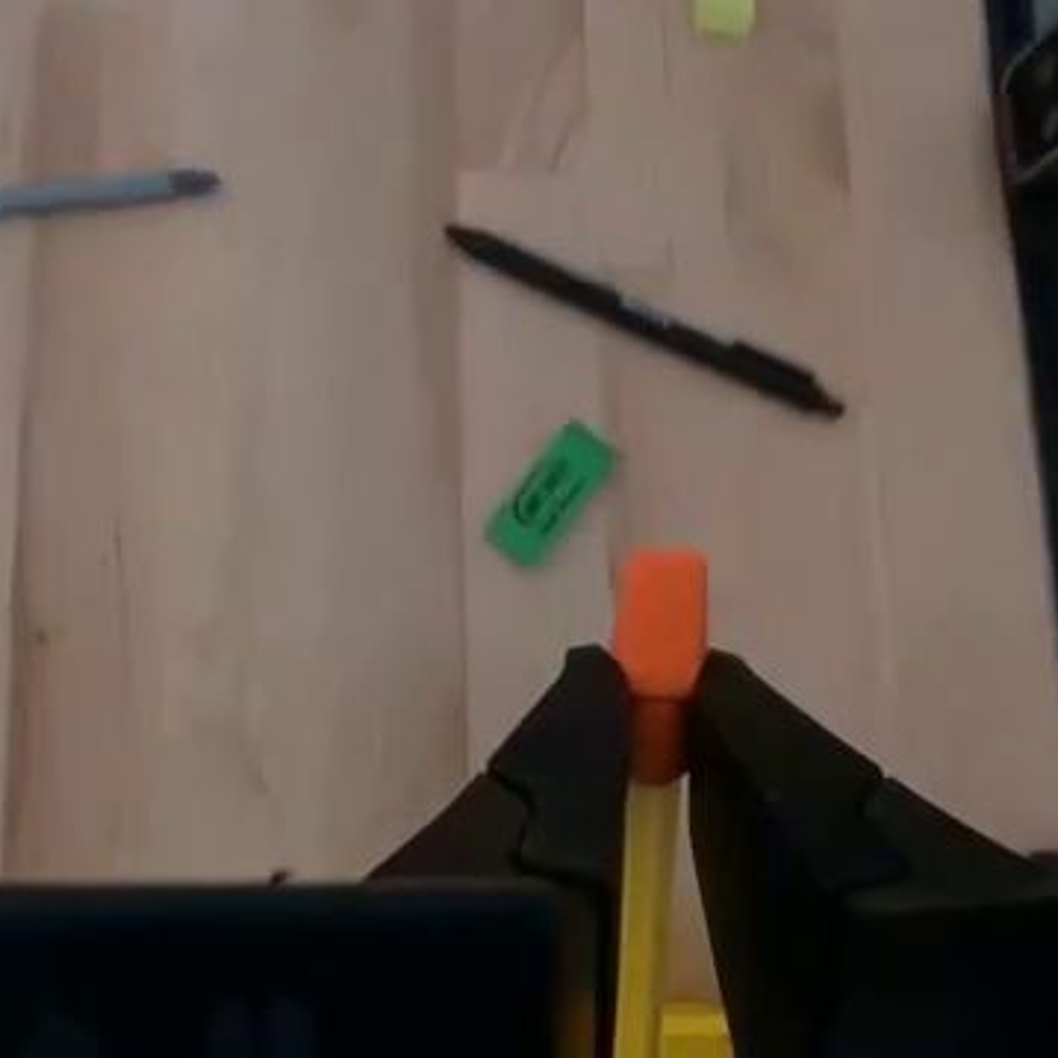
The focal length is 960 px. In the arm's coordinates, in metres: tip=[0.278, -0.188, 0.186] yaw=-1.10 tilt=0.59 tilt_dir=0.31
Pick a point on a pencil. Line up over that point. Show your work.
Pencil: at (655, 708)
Going straight down, the gripper lands at: (541, 744)
Error right in the picture: about -0.003 m
Error up in the picture: about -0.002 m
Picture right, in the arm's axes = (cos(yaw), sin(yaw)) = (cos(-1.10), sin(-1.10)) = (0.454, -0.891)
Picture up, in the arm's axes = (-sin(yaw), cos(yaw)) = (0.891, 0.454)
Move = error right * picture right + error up * picture up = -0.003 * (0.454, -0.891) + (-0.002) * (0.891, 0.454) = (-0.003, 0.002) m
Target = tip + move = (0.278, -0.188) + (-0.003, 0.002) = (0.275, -0.186) m
Distance to move = sqrt((-0.003)^2 + 0.002^2) = 0.004 m
Lined up before the move (within 0.02 m)? 0.004 < 0.02, so yes
